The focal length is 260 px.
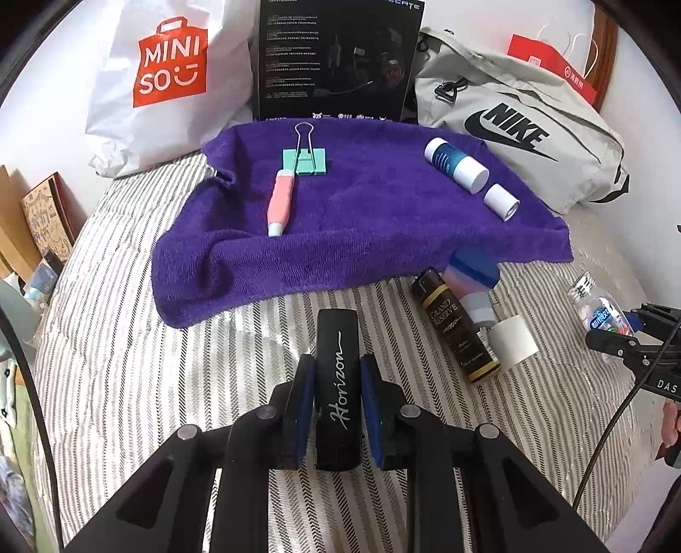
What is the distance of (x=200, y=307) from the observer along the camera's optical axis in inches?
5.57

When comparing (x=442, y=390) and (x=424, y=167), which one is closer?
(x=442, y=390)

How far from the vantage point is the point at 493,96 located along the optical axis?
0.790 feet

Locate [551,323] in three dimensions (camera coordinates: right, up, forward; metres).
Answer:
(0.187, -0.024, 0.170)

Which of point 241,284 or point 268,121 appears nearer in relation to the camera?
point 241,284

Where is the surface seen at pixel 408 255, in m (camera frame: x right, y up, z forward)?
(0.045, 0.025, 0.159)

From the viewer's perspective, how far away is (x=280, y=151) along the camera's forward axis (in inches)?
9.90

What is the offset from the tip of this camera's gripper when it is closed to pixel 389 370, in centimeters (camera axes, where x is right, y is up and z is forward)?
(3.0, -0.8, 1.2)

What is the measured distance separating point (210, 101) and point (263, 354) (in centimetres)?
28.3

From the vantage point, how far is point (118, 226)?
0.191m

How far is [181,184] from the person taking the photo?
23.0 cm

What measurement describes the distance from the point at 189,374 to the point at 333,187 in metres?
0.190

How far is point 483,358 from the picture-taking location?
0.131 m

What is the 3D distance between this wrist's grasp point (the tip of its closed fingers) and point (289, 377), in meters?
0.028

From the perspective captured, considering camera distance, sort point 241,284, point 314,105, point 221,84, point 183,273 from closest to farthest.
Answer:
point 183,273
point 241,284
point 221,84
point 314,105

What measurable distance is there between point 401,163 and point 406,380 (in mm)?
240

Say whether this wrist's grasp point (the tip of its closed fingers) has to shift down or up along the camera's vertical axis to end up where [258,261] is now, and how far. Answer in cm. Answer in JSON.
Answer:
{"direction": "up", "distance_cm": 5.4}

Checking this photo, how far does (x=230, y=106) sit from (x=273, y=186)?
0.510 feet

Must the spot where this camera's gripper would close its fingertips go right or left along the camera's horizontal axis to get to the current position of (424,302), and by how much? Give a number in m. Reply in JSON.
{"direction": "right", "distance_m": 0.057}

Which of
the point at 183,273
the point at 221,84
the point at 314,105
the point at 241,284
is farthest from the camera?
the point at 314,105

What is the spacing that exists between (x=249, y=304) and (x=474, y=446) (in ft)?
0.466

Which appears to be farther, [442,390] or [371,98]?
[371,98]

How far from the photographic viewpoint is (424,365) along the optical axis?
145mm

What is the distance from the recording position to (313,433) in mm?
109

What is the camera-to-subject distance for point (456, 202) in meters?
0.235

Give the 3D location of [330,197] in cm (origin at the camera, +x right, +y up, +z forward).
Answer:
(-0.5, 8.5, 21.6)

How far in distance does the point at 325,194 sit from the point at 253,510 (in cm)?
22.3
